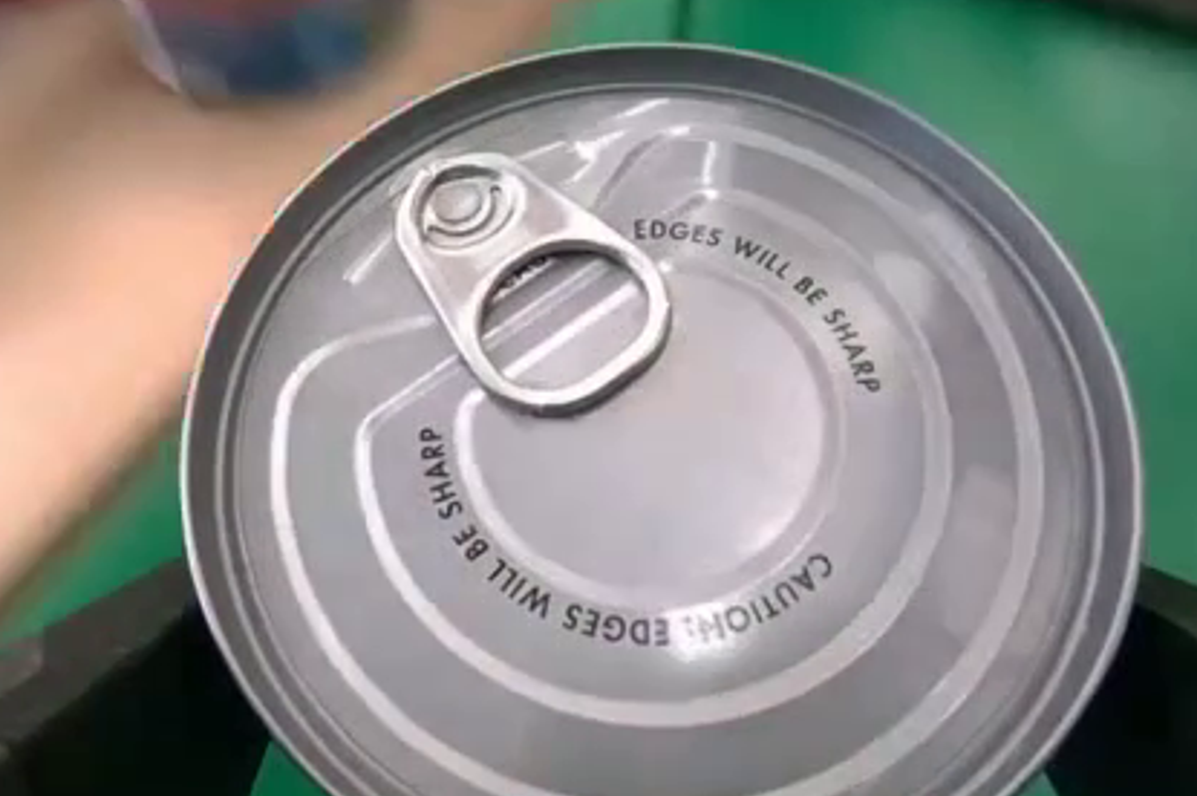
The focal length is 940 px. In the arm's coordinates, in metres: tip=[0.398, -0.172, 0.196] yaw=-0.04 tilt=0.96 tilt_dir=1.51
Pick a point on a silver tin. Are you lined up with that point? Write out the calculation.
Silver tin: at (664, 474)
Where the gripper would land if lowered straight down: (645, 554)
Gap right in the image ≈ -0.002 m
Gap up in the image ≈ -0.008 m, after correcting for the viewing angle (in raw pixels, the point is above the landing spot)
Image right, in the arm's axes = (cos(yaw), sin(yaw)) = (cos(-0.04), sin(-0.04)) = (0.999, -0.040)
Image up, in the arm's axes = (-sin(yaw), cos(yaw)) = (0.040, 0.999)
Move = gap right × image right + gap up × image up = -0.002 × (0.999, -0.040) + (-0.008) × (0.040, 0.999) = (-0.002, -0.008) m
New position = tip + move = (0.398, -0.172) + (-0.002, -0.008) = (0.396, -0.180) m
Length of the move = √((-0.002)² + (-0.008)²) = 0.008 m
Lined up (within 0.02 m)? 0.008 < 0.02, so yes
